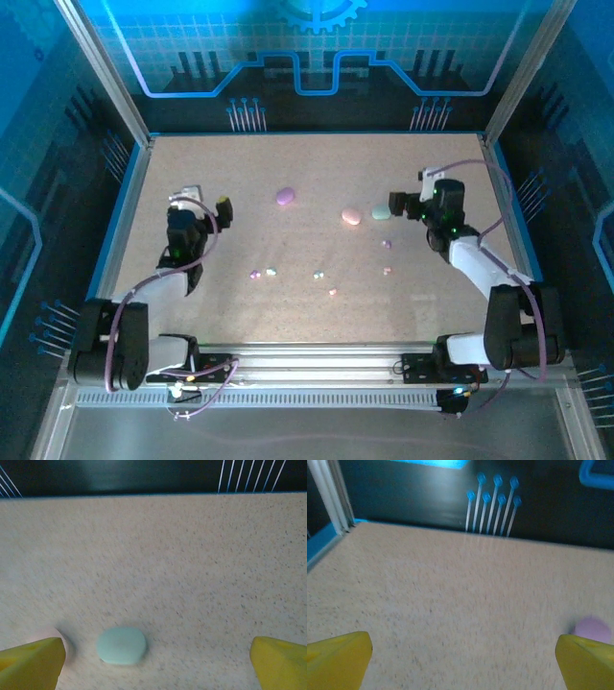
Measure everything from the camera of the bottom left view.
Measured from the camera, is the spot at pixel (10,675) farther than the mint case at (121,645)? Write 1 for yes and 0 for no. 0
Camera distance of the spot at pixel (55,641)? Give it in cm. about 8.6cm
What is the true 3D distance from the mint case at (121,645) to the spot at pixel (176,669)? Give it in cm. about 6.9cm
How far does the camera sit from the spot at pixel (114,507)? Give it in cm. about 40.6cm
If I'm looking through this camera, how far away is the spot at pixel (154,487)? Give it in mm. about 431mm
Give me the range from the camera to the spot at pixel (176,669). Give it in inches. about 8.5in
